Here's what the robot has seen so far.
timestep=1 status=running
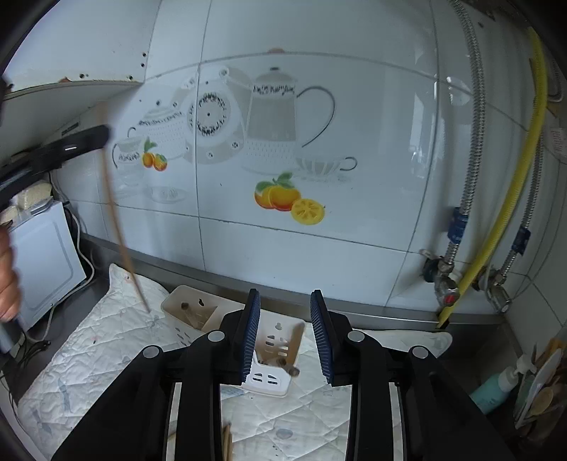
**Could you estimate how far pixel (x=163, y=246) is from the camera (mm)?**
Approximately 396 millimetres

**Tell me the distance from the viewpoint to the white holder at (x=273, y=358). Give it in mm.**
Approximately 248 millimetres

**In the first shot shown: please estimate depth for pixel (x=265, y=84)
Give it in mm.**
Approximately 229 millimetres

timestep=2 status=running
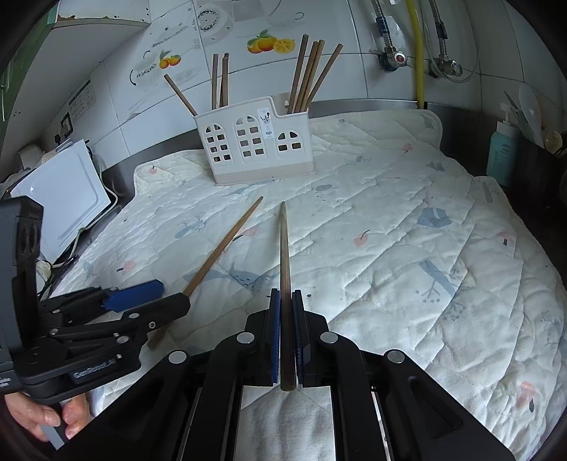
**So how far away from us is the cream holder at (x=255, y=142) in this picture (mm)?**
Approximately 330 millimetres

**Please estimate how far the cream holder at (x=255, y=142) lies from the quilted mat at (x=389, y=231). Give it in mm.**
Approximately 250 millimetres

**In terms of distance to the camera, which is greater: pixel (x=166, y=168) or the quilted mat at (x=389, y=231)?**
Pixel (x=166, y=168)

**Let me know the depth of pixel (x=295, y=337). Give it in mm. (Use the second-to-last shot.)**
Approximately 269 millimetres

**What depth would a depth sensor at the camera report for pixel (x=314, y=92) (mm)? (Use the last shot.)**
Approximately 268 millimetres

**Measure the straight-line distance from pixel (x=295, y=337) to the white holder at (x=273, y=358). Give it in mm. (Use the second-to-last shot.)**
Approximately 41 millimetres

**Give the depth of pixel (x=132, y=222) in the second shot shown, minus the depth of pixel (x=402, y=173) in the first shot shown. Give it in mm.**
125 millimetres

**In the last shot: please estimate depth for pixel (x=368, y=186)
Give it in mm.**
Approximately 286 millimetres

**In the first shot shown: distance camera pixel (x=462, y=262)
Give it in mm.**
Approximately 263 millimetres

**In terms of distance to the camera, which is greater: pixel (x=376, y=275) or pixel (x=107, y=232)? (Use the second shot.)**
Pixel (x=107, y=232)

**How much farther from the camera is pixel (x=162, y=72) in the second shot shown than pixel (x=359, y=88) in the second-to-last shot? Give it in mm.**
147 millimetres

